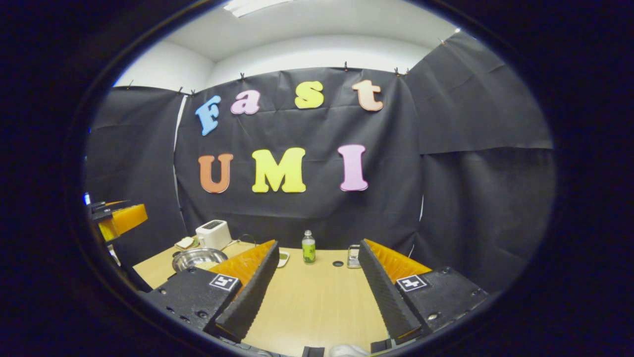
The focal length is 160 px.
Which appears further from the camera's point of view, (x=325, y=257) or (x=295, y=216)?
(x=295, y=216)

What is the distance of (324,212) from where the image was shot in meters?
0.933

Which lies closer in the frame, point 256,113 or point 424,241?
point 424,241

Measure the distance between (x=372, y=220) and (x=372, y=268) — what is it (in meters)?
0.880

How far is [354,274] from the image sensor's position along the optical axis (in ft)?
1.879

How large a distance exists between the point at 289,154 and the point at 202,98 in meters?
1.016

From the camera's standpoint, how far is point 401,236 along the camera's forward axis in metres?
0.867

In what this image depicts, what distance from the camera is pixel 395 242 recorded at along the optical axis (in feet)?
2.895

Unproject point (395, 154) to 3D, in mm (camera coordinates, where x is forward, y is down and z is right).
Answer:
(860, -187, 461)

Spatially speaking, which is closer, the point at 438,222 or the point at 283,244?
the point at 438,222

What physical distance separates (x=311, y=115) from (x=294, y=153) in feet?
0.960

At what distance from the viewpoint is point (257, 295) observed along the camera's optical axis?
72 millimetres

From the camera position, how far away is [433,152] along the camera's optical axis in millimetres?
707

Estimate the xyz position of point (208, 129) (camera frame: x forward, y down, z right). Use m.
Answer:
(0.907, -0.441, -0.806)

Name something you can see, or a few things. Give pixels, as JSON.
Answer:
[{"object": "clear plastic bottle", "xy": [308, 247]}, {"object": "wire rack", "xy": [353, 256]}]

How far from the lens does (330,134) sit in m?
0.912

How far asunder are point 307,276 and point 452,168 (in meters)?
0.899

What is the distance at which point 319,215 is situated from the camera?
936 mm
